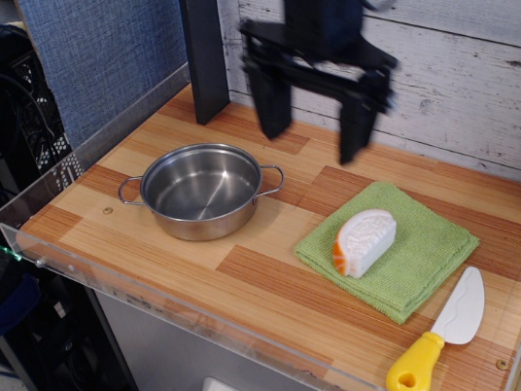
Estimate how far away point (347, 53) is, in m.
0.33
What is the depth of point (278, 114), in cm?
38.1
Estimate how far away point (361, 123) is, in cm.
33.4
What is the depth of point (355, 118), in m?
0.33
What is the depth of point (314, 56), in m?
0.33
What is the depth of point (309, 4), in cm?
31.0
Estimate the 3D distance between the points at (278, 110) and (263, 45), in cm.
4.1
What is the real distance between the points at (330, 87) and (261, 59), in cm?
4.6
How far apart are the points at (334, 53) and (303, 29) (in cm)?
2.1
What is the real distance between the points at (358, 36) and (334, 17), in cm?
3.0
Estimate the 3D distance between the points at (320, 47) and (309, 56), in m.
0.009
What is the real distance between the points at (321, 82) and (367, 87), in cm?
3.1
